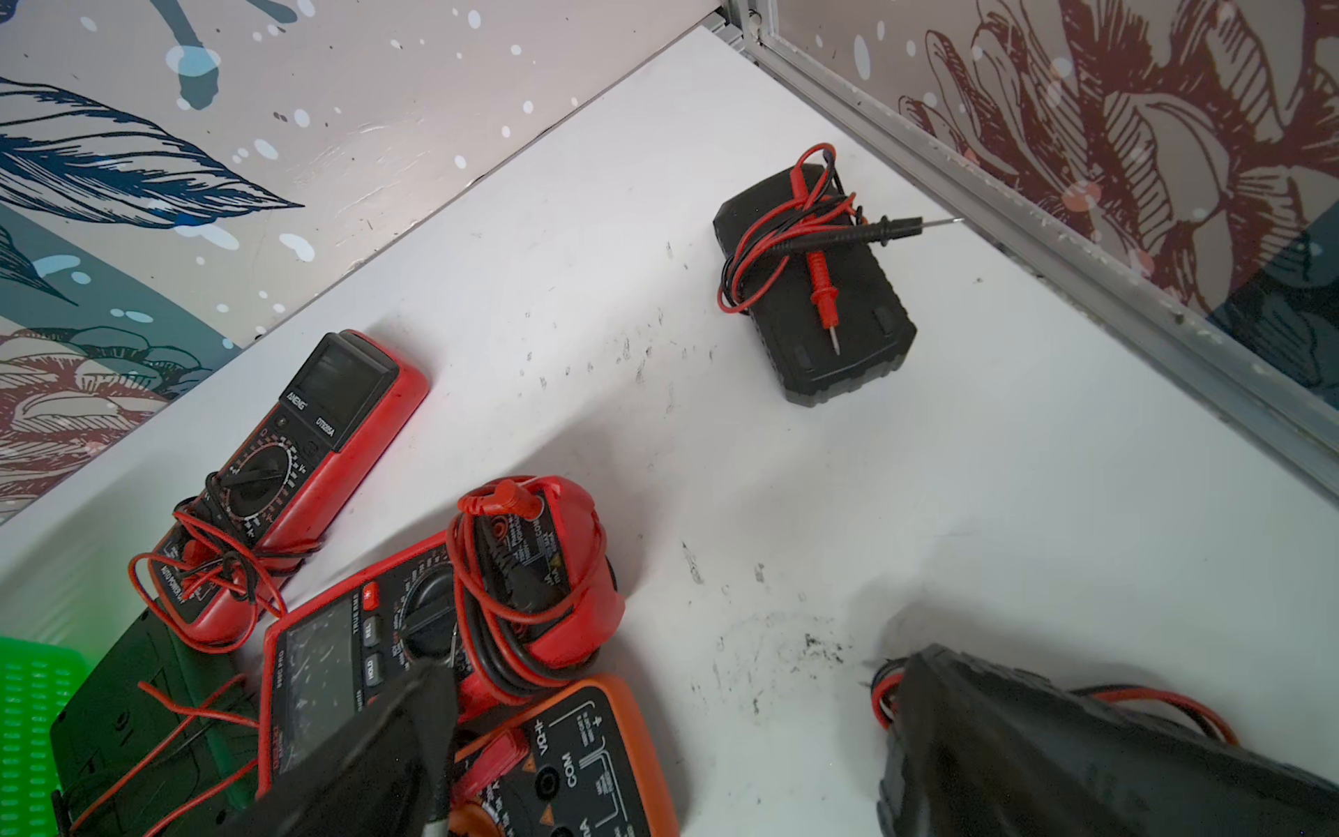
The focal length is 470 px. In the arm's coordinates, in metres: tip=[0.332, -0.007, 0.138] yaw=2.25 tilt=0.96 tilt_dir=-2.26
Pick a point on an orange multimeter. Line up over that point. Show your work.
Orange multimeter: at (560, 774)
Going straight down, the gripper lands at: (757, 676)
Offset right in the image ~ -0.075 m
Offset up in the image ~ -0.033 m
Image right, in the arm's axes = (cos(yaw), sin(yaw)) = (cos(2.25), sin(2.25)) = (-0.628, 0.778)
Image up, in the arm's axes = (-sin(yaw), cos(yaw)) = (-0.778, -0.628)
Move = offset right * image right + offset up * image up = -0.075 * (-0.628, 0.778) + (-0.033) * (-0.778, -0.628) = (0.073, -0.038) m
Target = tip + move = (0.332, -0.007) + (0.073, -0.038) = (0.405, -0.045) m
Length of the move = sqrt(0.073**2 + (-0.038)**2) = 0.082 m
Lined up before the move (within 0.02 m)? 0.082 >= 0.02, so no
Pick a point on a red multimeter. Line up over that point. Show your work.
Red multimeter: at (239, 542)
Going straight down, the gripper lands at: (757, 676)
Offset right in the image ~ -0.269 m
Offset up in the image ~ 0.057 m
Image right, in the arm's axes = (cos(yaw), sin(yaw)) = (cos(2.25), sin(2.25)) = (-0.628, 0.778)
Image up, in the arm's axes = (-sin(yaw), cos(yaw)) = (-0.778, -0.628)
Move = offset right * image right + offset up * image up = -0.269 * (-0.628, 0.778) + 0.057 * (-0.778, -0.628) = (0.125, -0.245) m
Target = tip + move = (0.332, -0.007) + (0.125, -0.245) = (0.457, -0.252) m
Length of the move = sqrt(0.125**2 + (-0.245)**2) = 0.275 m
Lined up before the move (within 0.02 m)? 0.275 >= 0.02, so no
